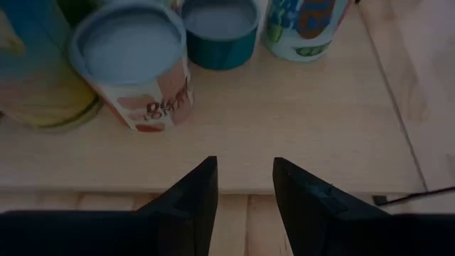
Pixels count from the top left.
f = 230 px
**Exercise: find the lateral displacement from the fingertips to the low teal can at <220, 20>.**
left by 1.7 centimetres

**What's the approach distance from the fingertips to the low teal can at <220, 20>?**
11.0 centimetres

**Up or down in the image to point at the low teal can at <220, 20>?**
up

